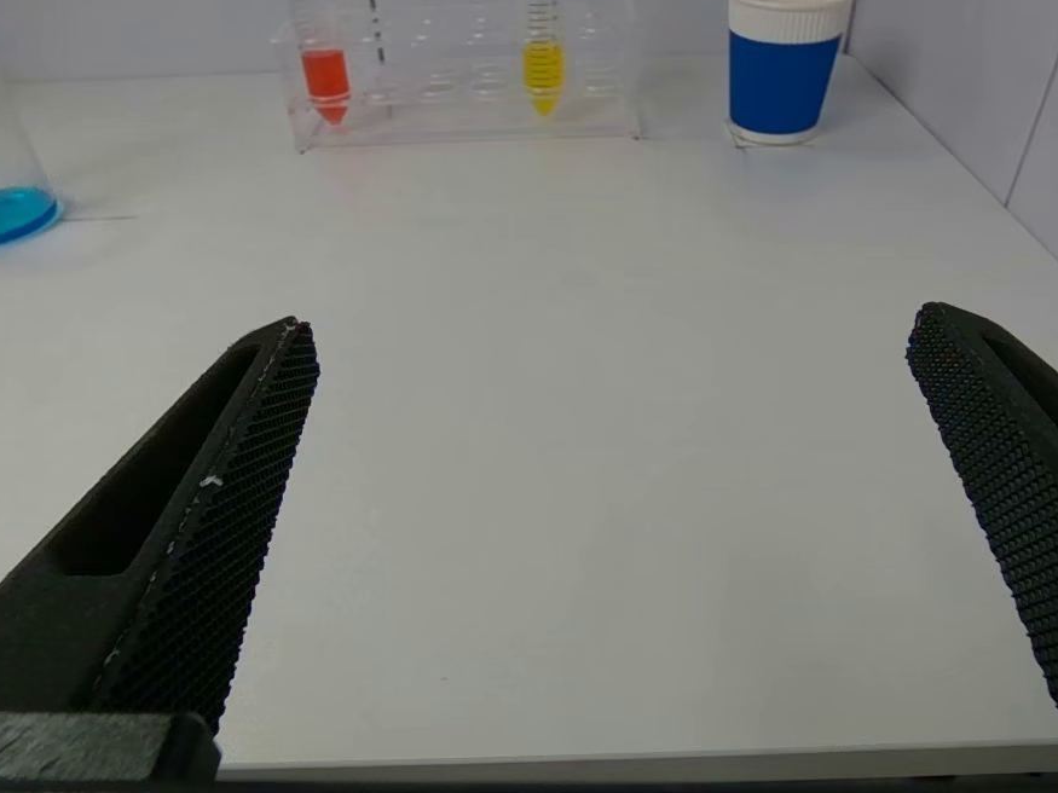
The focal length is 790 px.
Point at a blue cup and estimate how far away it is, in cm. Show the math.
Location: (791, 9)
Edges: (729, 59), (834, 59)
Size in pixels = 834 − 729 = 105 px
Actual size ≈ 6.3 cm
Depth = focal length × actual size ÷ size in pixels = 790 × 6.3 ÷ 105 = 47.4 cm
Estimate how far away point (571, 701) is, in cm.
22.1
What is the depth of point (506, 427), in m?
0.31
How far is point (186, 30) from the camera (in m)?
0.66
